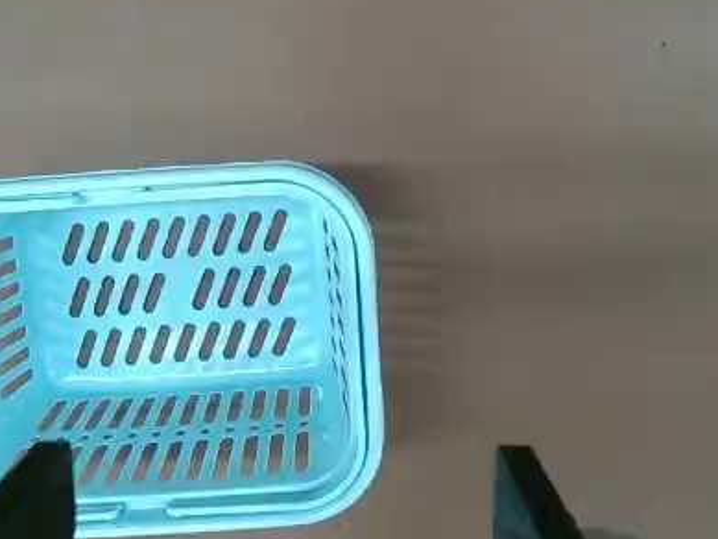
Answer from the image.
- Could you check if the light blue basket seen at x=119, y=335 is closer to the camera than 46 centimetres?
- no
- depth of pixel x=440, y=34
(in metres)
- 0.582 metres
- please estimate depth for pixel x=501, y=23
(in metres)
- 0.582 metres
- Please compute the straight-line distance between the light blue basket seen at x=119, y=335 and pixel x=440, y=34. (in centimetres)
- 37.7 centimetres
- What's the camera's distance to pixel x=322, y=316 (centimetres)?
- 62.8 centimetres
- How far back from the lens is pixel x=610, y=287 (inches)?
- 25.1 inches
